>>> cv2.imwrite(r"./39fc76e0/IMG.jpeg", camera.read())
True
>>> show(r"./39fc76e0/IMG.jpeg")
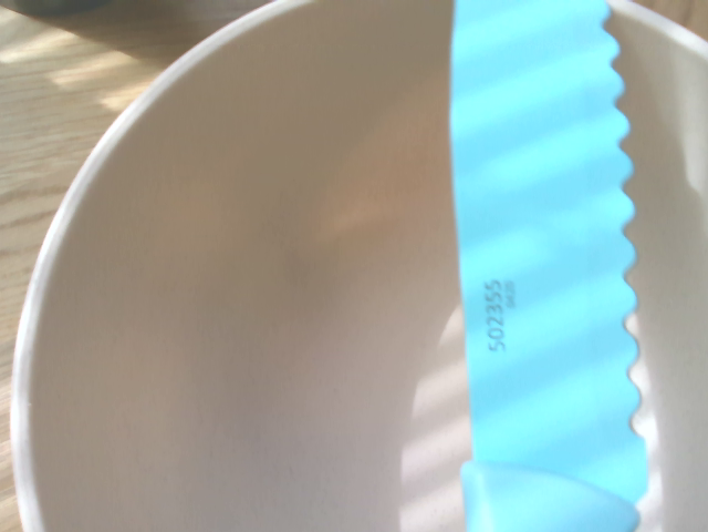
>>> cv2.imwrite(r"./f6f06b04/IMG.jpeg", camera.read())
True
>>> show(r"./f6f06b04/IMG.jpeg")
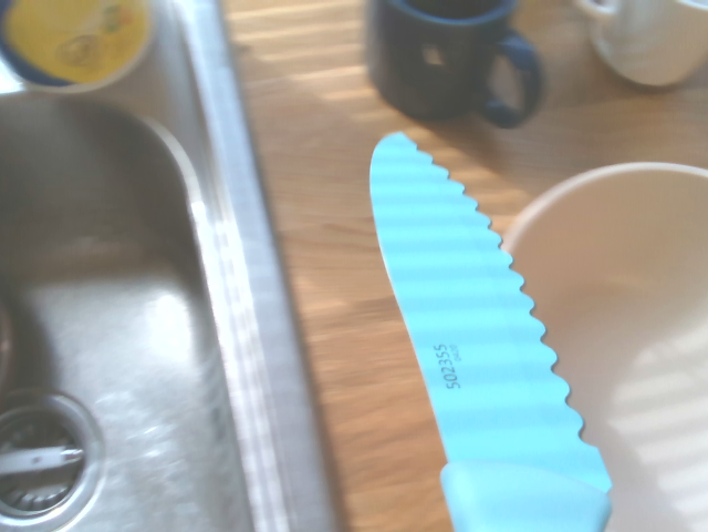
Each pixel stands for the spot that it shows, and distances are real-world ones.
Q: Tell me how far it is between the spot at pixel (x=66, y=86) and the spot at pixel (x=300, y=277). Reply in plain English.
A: distance from the spot at pixel (x=66, y=86) to the spot at pixel (x=300, y=277) is roughly 8.0 inches
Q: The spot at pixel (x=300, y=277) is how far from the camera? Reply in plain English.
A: The spot at pixel (x=300, y=277) is at a depth of 16.2 inches.
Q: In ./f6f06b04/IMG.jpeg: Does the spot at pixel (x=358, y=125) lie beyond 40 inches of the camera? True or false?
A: false
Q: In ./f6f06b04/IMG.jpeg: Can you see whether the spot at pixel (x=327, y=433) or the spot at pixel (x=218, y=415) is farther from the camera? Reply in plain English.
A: Between the spot at pixel (x=218, y=415) and the spot at pixel (x=327, y=433), the one that lies farther from the camera is the spot at pixel (x=218, y=415).
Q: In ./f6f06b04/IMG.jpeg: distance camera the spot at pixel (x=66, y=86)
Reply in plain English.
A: Looking through the camera, the spot at pixel (x=66, y=86) is about 17.7 inches away.
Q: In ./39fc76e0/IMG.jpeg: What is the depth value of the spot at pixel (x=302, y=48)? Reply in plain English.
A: Looking through the camera, the spot at pixel (x=302, y=48) is about 6.2 inches away.
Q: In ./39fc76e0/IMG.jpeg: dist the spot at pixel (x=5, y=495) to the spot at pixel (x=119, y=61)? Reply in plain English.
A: From the spot at pixel (x=5, y=495) to the spot at pixel (x=119, y=61) it is 6.2 inches.
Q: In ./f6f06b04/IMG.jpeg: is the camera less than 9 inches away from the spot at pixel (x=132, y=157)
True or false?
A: false
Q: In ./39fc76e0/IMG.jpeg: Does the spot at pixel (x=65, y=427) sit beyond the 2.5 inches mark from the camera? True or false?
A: true
